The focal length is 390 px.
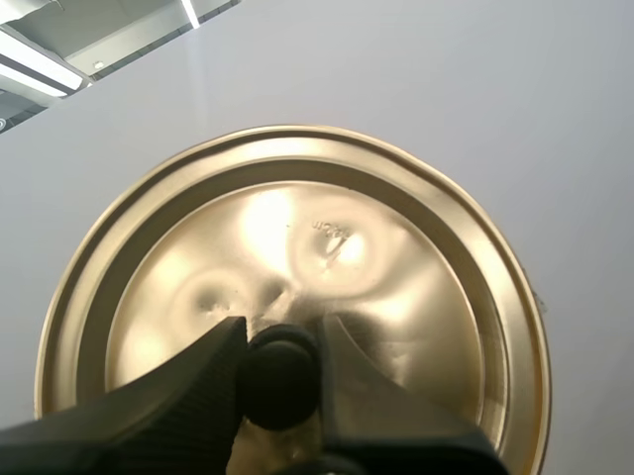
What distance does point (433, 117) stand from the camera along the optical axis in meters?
0.35

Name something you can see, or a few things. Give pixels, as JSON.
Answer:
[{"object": "gold lid", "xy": [298, 228]}]

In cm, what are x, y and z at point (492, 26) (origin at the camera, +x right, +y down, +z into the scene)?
(16.1, -20.2, 36.5)

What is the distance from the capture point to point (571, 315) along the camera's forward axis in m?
0.39

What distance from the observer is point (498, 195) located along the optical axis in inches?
14.07

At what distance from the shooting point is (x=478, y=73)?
0.36m

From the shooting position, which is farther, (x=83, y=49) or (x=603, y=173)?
(x=83, y=49)

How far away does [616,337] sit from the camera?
0.40 metres

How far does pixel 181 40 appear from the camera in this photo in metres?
0.37

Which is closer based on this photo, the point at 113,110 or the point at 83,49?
the point at 113,110

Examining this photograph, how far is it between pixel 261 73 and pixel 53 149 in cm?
20.6

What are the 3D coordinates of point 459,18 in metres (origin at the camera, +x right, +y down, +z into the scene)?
(0.130, -0.211, 0.368)

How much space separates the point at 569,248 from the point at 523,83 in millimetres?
166

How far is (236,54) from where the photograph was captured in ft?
1.21

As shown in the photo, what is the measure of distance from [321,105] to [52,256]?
27.8cm

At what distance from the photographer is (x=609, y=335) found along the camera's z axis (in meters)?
0.40

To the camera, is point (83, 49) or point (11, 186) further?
point (83, 49)

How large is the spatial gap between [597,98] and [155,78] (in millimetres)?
420
